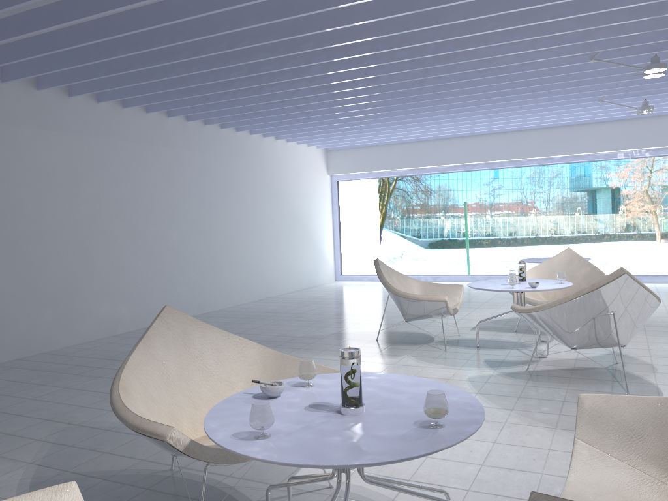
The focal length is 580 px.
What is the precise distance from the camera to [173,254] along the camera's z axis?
7030 millimetres

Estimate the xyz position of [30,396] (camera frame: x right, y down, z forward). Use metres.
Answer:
(-2.07, 1.00, 3.95)

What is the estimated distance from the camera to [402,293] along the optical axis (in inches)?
189

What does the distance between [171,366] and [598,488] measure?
65.0 inches

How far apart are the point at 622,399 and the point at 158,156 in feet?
19.6

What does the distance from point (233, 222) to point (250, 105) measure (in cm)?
212

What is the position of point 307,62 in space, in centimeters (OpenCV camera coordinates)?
(-23, -160, 493)

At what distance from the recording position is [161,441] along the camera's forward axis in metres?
1.83

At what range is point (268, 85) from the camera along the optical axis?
19.4 feet

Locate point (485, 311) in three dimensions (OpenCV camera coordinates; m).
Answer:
(1.75, 0.71, 6.72)

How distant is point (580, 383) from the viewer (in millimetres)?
3701

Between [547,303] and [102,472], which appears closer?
[102,472]

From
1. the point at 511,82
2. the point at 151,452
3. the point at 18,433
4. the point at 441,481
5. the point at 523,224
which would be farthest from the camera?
the point at 523,224

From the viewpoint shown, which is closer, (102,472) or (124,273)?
(102,472)

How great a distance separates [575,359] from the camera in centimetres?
434

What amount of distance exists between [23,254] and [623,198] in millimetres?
9413

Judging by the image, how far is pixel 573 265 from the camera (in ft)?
18.5

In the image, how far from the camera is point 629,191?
10.2 metres

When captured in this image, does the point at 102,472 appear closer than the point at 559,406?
Yes

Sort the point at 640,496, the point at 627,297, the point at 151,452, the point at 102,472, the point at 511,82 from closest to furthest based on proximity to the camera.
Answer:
the point at 640,496
the point at 102,472
the point at 151,452
the point at 627,297
the point at 511,82

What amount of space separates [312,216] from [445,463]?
7863 millimetres

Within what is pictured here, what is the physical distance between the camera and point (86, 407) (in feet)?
12.0

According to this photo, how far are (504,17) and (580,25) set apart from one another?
60 centimetres
